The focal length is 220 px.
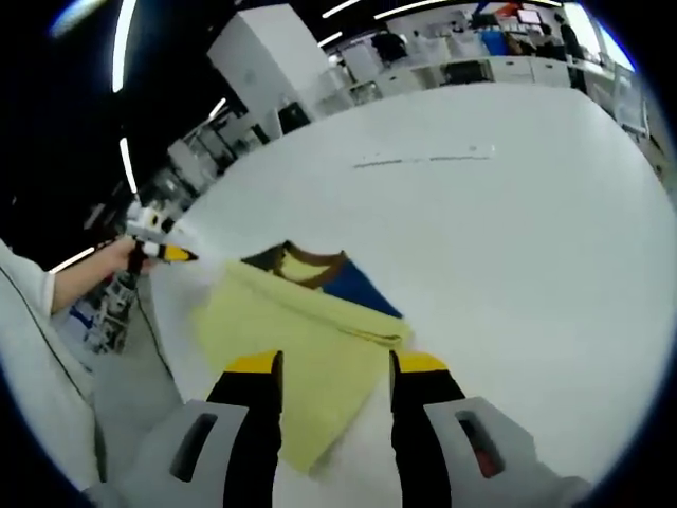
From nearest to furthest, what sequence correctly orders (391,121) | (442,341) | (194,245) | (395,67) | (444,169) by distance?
(442,341) < (444,169) < (391,121) < (194,245) < (395,67)

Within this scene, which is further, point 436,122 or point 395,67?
point 395,67

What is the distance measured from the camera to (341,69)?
1.941 meters

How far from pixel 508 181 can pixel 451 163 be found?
108mm

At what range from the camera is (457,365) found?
5.77 inches

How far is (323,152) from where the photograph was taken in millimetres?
636

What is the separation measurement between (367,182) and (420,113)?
350 millimetres

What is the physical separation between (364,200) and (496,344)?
0.286 m

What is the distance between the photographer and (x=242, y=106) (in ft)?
9.074

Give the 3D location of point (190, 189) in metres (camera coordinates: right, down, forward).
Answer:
(-3.856, -1.737, 4.985)

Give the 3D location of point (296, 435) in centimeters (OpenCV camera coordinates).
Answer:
(-3.6, 17.1, 16.0)

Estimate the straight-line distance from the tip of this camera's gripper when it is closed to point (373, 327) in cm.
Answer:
7.6

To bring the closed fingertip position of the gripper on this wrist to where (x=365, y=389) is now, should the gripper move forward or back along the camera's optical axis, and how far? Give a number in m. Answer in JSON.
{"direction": "forward", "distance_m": 0.037}

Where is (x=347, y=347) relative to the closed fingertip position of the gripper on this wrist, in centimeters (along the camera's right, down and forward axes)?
(0.1, 3.2, 7.1)

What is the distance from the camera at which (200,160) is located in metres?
4.919

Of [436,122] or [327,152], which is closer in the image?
[436,122]

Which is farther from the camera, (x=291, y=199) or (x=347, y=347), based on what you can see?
(x=291, y=199)

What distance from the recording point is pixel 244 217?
0.601 metres

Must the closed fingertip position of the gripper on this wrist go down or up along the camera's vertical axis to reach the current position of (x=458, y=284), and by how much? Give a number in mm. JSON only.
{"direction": "up", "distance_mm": 27}

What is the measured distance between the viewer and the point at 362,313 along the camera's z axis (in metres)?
0.214

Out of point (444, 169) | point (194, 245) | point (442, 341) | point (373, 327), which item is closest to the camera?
point (442, 341)

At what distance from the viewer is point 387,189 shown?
0.346 metres

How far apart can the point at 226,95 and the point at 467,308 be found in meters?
4.076

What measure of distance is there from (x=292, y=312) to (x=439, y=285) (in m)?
0.172

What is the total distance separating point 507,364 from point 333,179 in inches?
17.64

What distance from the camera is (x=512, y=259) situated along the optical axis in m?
0.172

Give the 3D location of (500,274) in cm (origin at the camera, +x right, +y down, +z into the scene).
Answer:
(15.9, 1.9, 17.2)
